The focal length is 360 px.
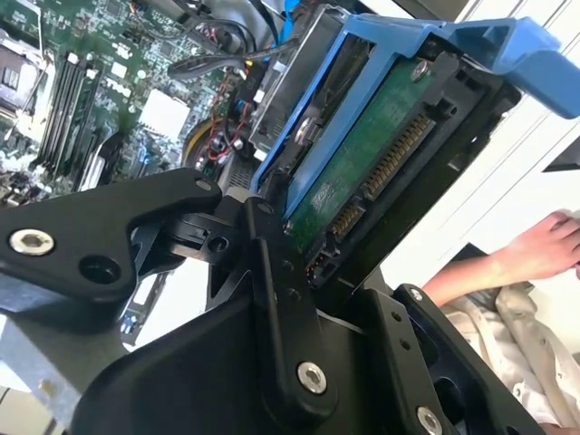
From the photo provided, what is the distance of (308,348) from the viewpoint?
7.0cm

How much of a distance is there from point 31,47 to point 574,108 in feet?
1.505

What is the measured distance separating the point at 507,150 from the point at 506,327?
0.445 meters

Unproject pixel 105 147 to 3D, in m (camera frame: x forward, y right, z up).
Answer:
(0.364, -0.187, 0.070)

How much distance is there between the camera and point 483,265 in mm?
668

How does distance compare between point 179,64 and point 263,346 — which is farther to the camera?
point 179,64

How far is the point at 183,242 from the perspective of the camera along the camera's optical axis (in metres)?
0.106

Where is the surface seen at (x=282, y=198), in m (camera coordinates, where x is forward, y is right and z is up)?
(0.141, -0.003, 0.007)

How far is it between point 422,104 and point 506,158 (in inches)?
17.22

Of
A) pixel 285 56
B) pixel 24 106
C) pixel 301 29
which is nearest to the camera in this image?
pixel 301 29

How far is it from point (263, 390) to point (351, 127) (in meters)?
0.085

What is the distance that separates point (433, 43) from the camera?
0.094m

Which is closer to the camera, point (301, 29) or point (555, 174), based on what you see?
point (301, 29)

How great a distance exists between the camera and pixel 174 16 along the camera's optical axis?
1.190ft

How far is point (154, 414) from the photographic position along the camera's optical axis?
0.177ft

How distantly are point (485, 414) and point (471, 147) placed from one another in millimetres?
64

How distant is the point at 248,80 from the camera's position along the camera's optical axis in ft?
1.109

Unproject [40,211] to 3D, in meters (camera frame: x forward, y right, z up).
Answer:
(0.071, -0.050, 0.001)

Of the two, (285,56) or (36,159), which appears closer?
(285,56)

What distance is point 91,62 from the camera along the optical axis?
0.375 meters

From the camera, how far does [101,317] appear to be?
64mm

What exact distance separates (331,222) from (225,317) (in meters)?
0.045

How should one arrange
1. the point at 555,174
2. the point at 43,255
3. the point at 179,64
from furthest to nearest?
the point at 555,174 → the point at 179,64 → the point at 43,255
